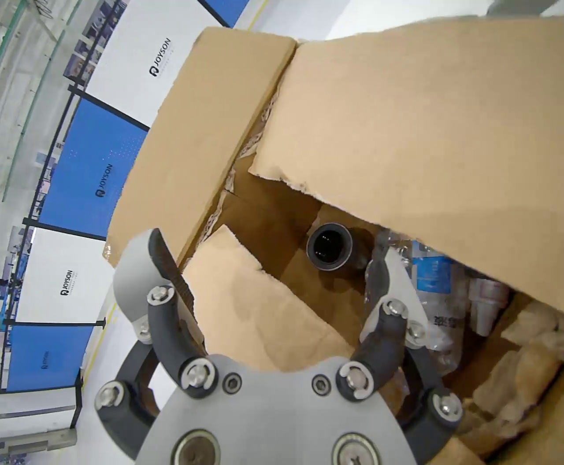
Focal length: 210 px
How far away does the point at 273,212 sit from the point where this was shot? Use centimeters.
25.6
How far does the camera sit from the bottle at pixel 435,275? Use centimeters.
15.9
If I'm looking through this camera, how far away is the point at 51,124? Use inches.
129.2
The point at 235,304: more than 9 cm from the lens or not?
Yes.
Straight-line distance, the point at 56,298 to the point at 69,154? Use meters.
1.865
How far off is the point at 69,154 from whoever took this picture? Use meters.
2.019
